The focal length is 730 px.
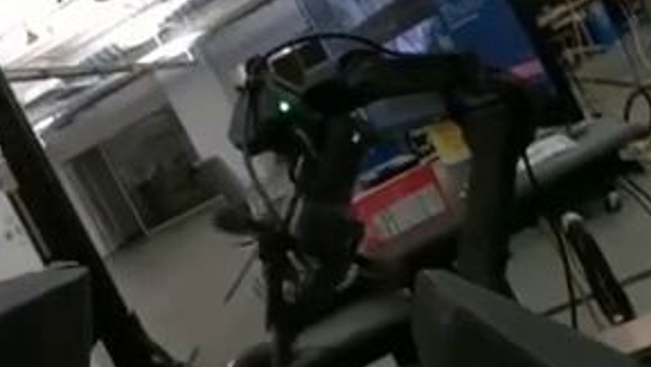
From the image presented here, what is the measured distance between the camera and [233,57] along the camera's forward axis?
499.0cm

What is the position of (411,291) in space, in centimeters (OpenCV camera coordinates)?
(12.5, 16.5, 116.6)

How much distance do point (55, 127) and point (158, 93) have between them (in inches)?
28.95

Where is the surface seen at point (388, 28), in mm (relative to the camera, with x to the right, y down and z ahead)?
(101, -264, 1280)

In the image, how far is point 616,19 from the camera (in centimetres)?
533.7

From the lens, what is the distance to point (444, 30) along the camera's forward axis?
113.8 centimetres

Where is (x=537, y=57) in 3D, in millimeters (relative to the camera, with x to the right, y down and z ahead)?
(262, -161, 991)

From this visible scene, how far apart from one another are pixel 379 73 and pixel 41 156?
374 mm

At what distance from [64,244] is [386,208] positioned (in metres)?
0.568

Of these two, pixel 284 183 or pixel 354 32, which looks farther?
pixel 354 32

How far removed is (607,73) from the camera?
5275 mm

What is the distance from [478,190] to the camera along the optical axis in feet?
2.750

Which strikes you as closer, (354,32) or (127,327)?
(127,327)

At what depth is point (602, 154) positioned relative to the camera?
117.8cm

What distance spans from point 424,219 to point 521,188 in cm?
14.8

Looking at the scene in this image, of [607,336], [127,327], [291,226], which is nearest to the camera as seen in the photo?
[291,226]

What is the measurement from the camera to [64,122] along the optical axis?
4.692m

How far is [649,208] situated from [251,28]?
103.91 inches

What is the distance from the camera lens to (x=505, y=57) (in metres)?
1.045

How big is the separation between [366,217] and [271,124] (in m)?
0.566

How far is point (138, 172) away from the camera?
15.679ft

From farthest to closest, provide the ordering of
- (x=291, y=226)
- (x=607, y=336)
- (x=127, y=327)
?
(x=607, y=336)
(x=127, y=327)
(x=291, y=226)
